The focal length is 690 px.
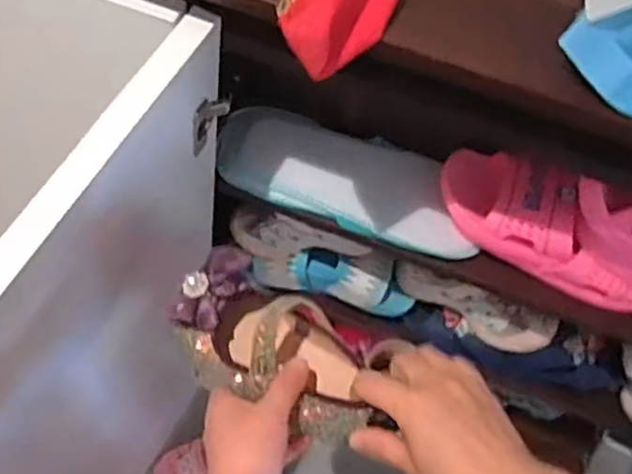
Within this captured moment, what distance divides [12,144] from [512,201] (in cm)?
95.3

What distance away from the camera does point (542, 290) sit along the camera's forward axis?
725 mm

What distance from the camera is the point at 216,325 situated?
1.583ft

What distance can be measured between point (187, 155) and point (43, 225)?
190 mm

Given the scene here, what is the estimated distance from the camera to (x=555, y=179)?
2.221ft

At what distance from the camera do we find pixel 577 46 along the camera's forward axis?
44.2 centimetres

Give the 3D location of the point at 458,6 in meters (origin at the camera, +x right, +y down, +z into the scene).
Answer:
(0.090, -0.151, 0.476)

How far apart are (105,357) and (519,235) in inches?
15.57

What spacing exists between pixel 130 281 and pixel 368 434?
257 millimetres

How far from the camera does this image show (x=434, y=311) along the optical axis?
0.88 metres

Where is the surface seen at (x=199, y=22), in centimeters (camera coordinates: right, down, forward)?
(-8.7, -15.4, 50.0)

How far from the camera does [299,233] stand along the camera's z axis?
0.82 meters

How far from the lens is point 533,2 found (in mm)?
468

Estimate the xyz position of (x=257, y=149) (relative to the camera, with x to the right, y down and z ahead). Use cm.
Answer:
(-6.5, -9.1, 72.2)

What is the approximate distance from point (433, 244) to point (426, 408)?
1.060 ft

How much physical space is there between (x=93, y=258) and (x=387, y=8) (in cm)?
26.6

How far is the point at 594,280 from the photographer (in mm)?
701

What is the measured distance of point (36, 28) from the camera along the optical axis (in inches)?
45.02
